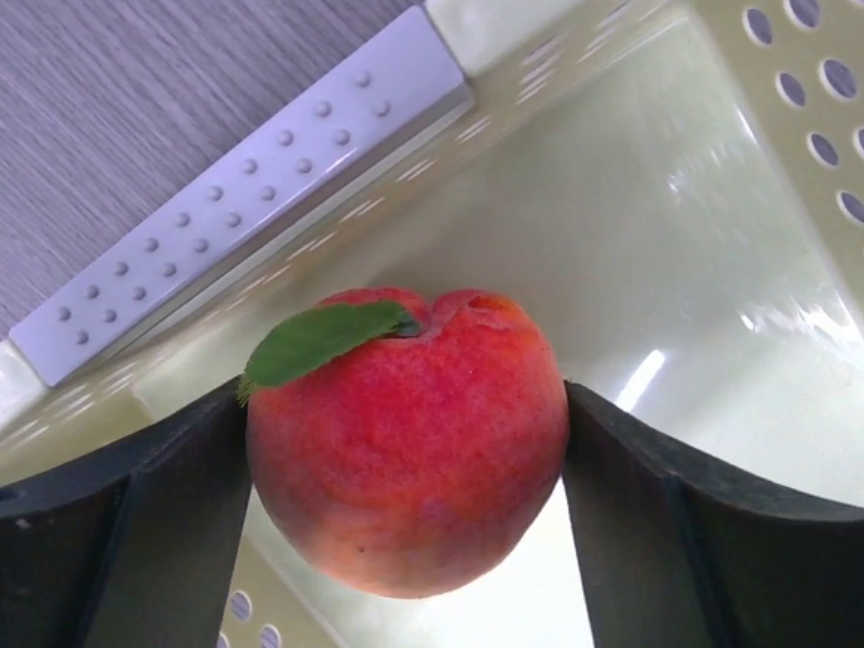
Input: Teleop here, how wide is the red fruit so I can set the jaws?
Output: About 64 mm.
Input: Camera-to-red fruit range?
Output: About 105 mm.
